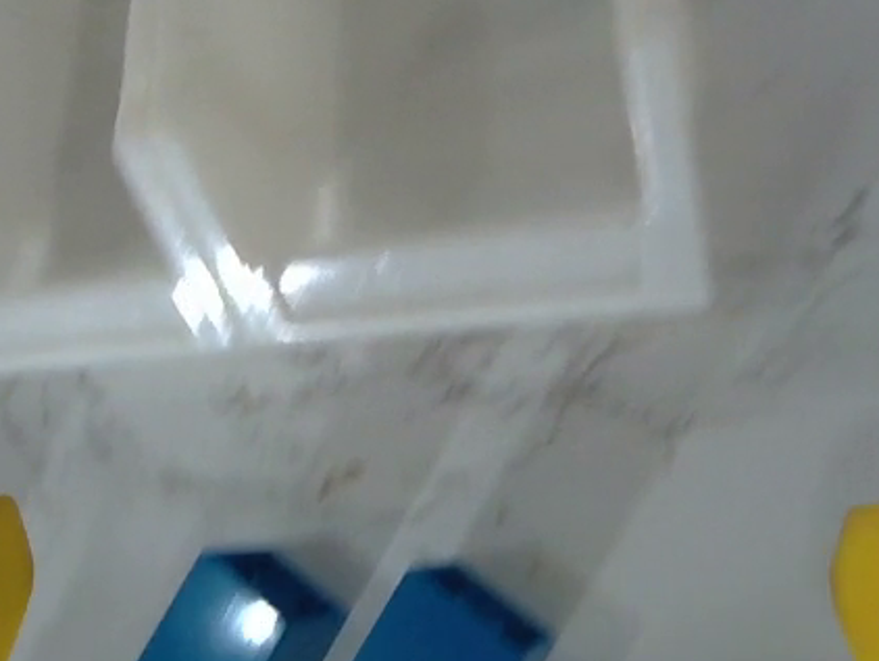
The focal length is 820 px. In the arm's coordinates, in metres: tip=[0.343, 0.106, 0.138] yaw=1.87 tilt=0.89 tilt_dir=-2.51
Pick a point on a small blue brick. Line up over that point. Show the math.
Small blue brick: pixel (244, 637)
Spot straight below the gripper: (626, 556)
Offset right in the picture: about -0.085 m
Offset up in the picture: about -0.019 m
Picture right, in the arm's axes = (cos(yaw), sin(yaw)) = (cos(1.87), sin(1.87)) = (-0.295, 0.956)
Picture up, in the arm's axes = (-sin(yaw), cos(yaw)) = (-0.956, -0.295)
Move = offset right * picture right + offset up * picture up = -0.085 * (-0.295, 0.956) + (-0.019) * (-0.956, -0.295) = (0.043, -0.076) m
Target = tip + move = (0.343, 0.106) + (0.043, -0.076) = (0.386, 0.030) m
Distance to move = sqrt(0.043^2 + (-0.076)^2) = 0.087 m
Lined up before the move (within 0.02 m)? 0.087 >= 0.02, so no
